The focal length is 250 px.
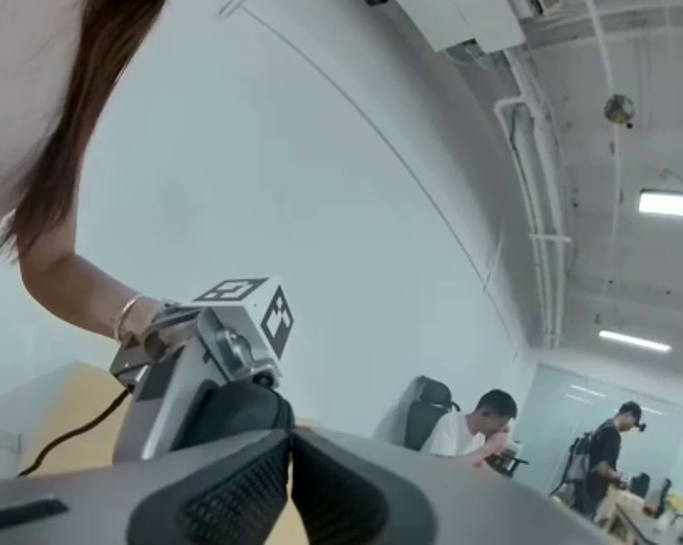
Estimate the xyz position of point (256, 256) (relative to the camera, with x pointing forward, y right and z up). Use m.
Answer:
(0.880, -0.304, 0.061)

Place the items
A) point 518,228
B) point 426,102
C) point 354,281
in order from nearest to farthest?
point 354,281, point 426,102, point 518,228

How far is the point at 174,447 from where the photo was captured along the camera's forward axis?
89 mm

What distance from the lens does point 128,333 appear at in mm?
187

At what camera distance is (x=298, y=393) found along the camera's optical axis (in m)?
1.057

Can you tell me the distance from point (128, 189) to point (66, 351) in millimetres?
531

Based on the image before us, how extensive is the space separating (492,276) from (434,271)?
1.137 m

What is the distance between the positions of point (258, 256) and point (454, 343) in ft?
5.803

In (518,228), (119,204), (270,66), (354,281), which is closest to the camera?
(119,204)

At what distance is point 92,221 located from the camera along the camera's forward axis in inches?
20.31

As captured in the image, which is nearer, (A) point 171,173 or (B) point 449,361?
(A) point 171,173

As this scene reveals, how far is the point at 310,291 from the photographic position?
3.427 ft

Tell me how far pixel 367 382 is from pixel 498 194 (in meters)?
2.133

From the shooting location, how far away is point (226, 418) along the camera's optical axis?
0.370 ft

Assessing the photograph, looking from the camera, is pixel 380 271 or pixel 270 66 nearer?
pixel 270 66

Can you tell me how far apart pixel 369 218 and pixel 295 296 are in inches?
20.74

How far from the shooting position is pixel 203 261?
0.753 meters

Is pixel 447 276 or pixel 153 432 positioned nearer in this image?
pixel 153 432

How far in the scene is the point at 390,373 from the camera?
1.483m

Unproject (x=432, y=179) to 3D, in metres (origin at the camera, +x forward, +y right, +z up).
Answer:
(1.540, 0.577, 0.577)

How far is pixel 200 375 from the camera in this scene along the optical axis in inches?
5.31

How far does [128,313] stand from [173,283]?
0.592m

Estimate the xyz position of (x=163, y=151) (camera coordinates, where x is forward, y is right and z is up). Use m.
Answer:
(0.631, -0.540, 0.396)
